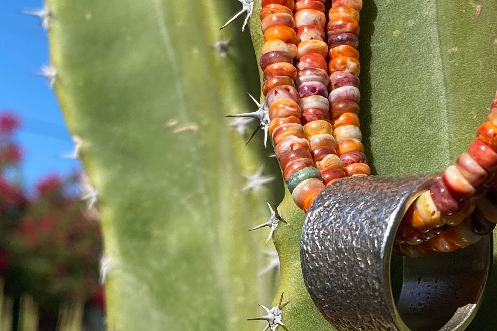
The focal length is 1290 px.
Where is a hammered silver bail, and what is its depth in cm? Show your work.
Position in the image: (383, 273)
Edges: (310, 208), (465, 327)
Size in pixels = sqrt((465 - 310)**2 + (327 - 208)**2) = 195 px
Physical size ~ 2.0 cm
Depth = focal length * physical size / size in pixels = 1290 * 2.0 / 195 = 13.2 cm
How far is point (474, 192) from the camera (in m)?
0.13
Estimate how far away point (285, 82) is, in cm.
15.0
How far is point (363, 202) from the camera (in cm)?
13.3
